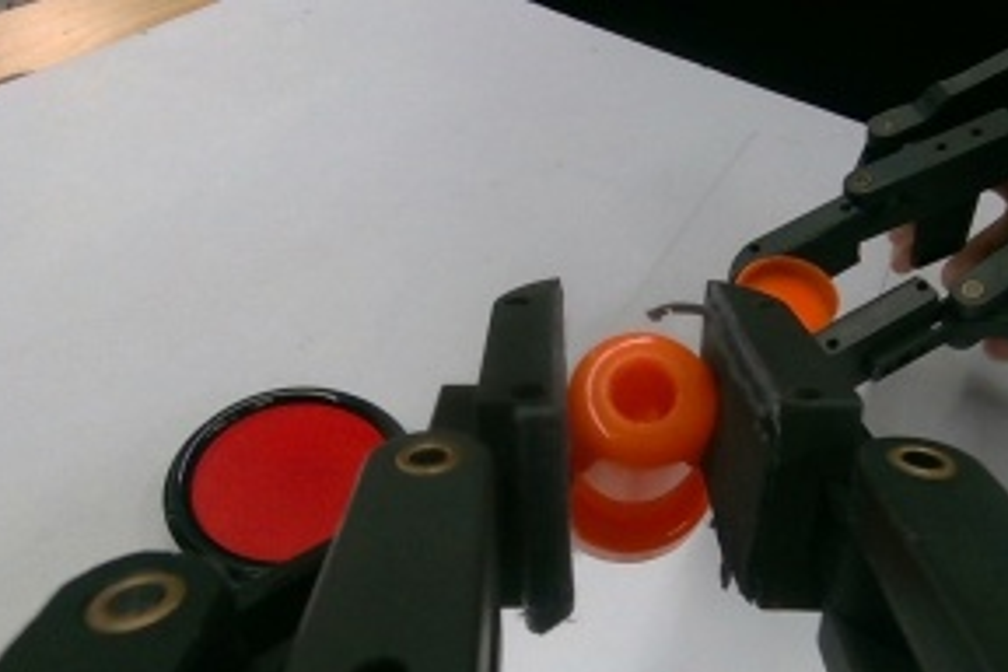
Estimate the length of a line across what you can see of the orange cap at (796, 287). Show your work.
Real size ≈ 2.5 cm
Opposite edges: (753, 259), (835, 312)
Size in pixels = √((835 - 753)² + (312 - 259)²) = 98 px
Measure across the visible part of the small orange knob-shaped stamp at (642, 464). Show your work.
Real size ≈ 3.0 cm
Opposite edges: (642, 334), (642, 558)
Size in pixels = 558 - 334 = 224 px
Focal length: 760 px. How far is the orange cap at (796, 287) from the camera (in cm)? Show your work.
Distance from the camera = focal length · real size / size in pixels = 760 · 2.5 / 98 = 19.4 cm
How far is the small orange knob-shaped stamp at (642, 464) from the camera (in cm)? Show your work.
Distance from the camera = focal length · real size / size in pixels = 760 · 3.0 / 224 = 10.2 cm
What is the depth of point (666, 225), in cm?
35.3
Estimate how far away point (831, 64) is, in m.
0.521
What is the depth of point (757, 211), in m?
0.373
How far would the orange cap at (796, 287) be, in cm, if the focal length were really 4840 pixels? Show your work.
Distance from the camera = focal length · real size / size in pixels = 4840 · 2.5 / 98 = 123.5 cm
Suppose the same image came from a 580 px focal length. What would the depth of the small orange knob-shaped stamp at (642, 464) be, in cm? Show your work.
Distance from the camera = focal length · real size / size in pixels = 580 · 3.0 / 224 = 7.8 cm
